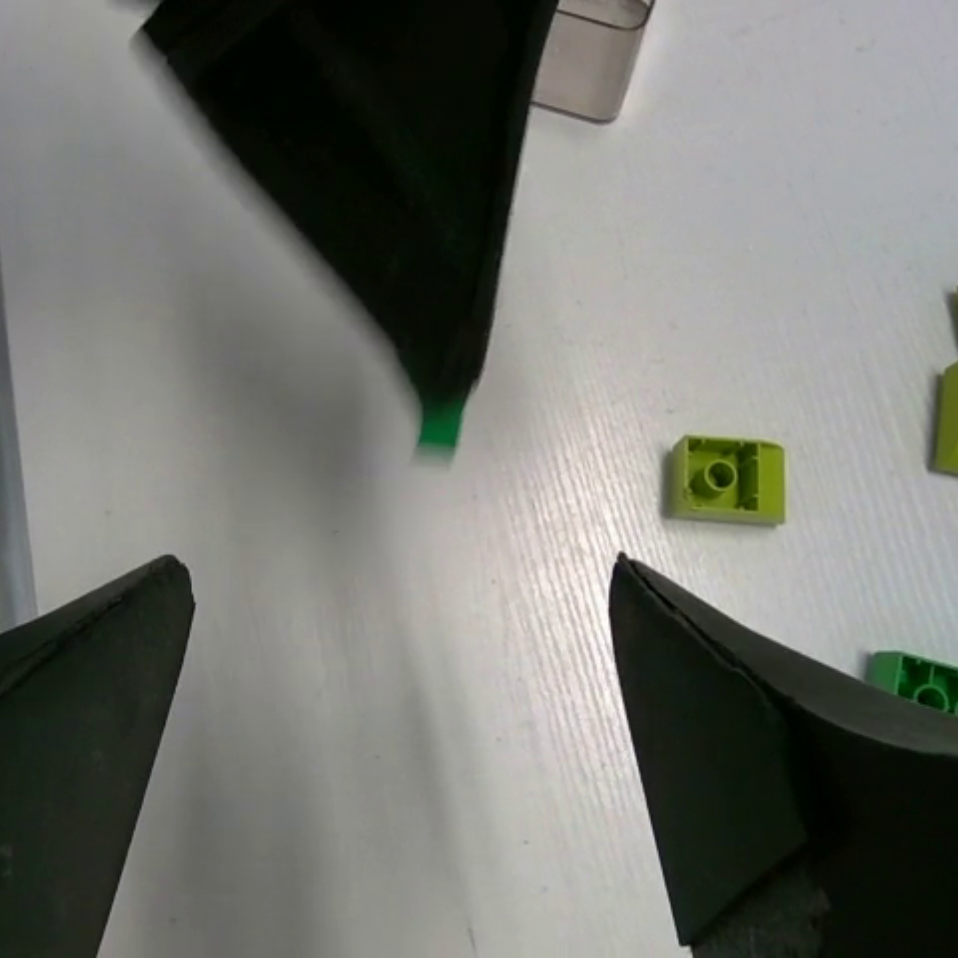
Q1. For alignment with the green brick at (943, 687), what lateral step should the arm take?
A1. 209 mm to the right.

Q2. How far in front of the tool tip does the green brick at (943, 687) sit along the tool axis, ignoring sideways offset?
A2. 53 mm.

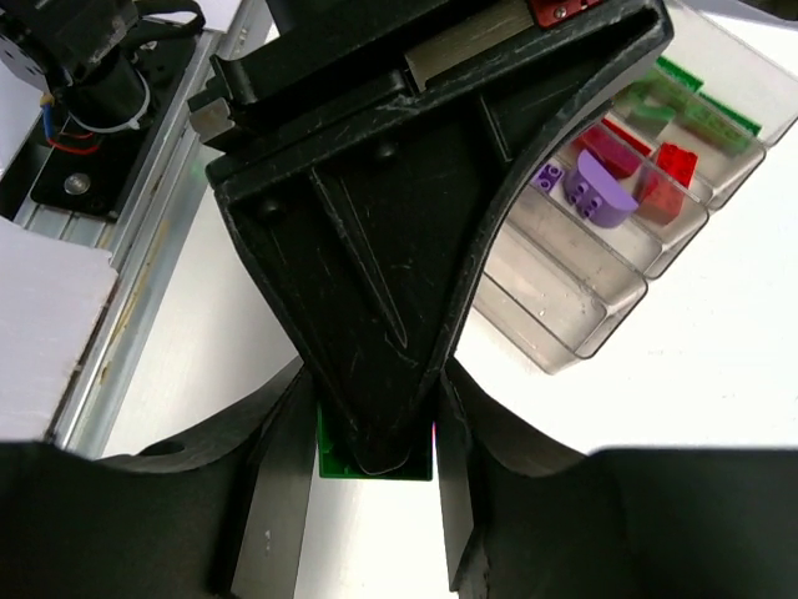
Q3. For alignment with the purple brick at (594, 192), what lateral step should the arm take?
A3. 160 mm to the right.

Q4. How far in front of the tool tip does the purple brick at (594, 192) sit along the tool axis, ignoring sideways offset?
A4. 235 mm.

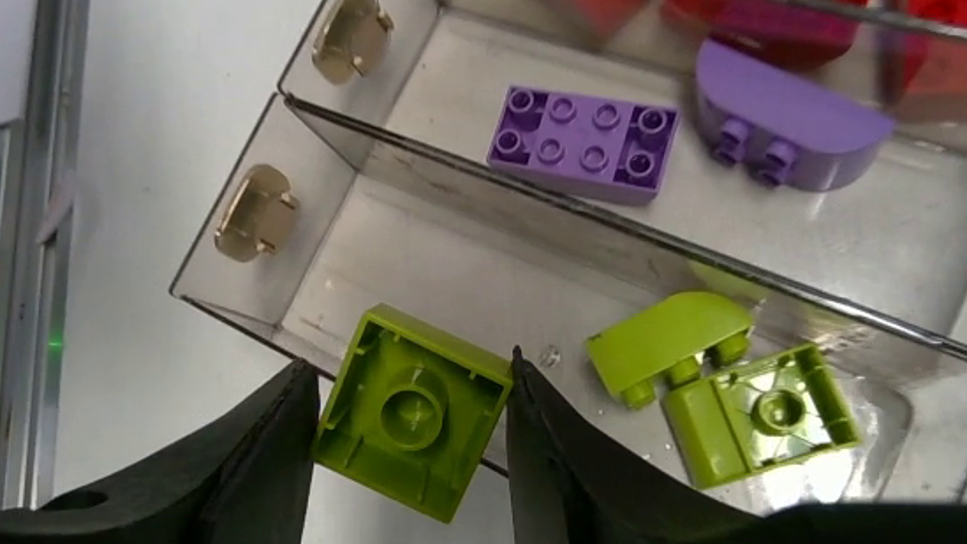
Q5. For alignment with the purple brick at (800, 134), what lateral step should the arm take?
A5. 115 mm to the right.

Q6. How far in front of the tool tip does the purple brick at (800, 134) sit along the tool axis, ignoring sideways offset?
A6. 91 mm.

